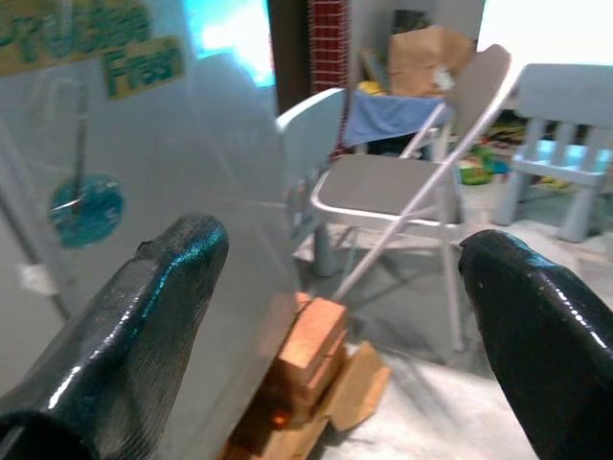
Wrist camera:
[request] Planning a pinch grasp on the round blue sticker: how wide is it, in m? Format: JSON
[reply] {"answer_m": 0.070}
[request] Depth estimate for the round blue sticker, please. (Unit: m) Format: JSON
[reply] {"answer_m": 0.355}
